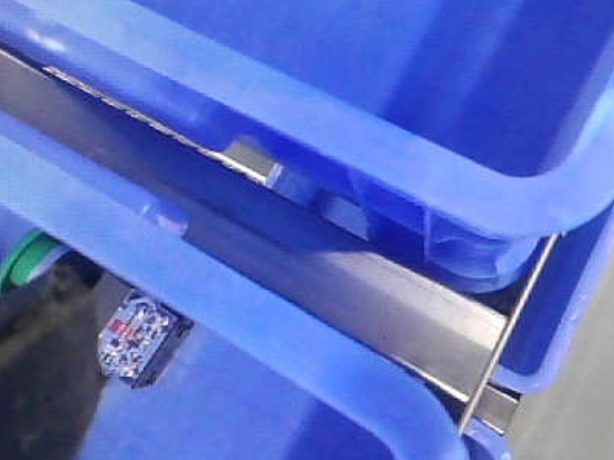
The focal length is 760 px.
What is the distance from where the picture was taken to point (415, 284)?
0.317 m

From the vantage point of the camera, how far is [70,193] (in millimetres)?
202

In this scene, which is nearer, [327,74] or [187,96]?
[187,96]

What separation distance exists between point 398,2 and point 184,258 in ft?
0.710

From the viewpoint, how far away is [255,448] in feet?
1.101

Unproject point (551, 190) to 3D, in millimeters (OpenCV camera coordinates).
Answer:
(59, -9, 180)

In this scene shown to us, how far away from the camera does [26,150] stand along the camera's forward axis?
207 mm

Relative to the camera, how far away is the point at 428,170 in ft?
0.612

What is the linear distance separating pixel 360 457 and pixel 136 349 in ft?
0.336

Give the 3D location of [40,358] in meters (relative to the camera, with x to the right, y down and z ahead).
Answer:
(-0.030, 0.014, 0.091)

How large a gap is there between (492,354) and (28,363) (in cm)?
24.4

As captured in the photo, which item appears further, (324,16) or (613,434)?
(613,434)

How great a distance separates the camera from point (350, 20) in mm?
361

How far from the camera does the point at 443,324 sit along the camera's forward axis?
313 mm

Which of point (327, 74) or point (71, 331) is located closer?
point (71, 331)

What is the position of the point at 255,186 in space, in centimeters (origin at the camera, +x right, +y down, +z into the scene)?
(-2.3, -2.0, 34.0)

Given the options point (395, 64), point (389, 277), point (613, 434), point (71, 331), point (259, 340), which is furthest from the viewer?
point (613, 434)

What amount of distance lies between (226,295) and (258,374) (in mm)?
157

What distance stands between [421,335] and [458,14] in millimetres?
153

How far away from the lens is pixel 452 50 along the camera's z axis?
13.75 inches

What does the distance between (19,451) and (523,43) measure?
307 mm

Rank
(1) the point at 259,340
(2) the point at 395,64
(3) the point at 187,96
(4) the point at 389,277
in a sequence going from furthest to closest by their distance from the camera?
(2) the point at 395,64 > (4) the point at 389,277 > (3) the point at 187,96 > (1) the point at 259,340

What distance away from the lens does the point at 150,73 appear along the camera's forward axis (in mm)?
219
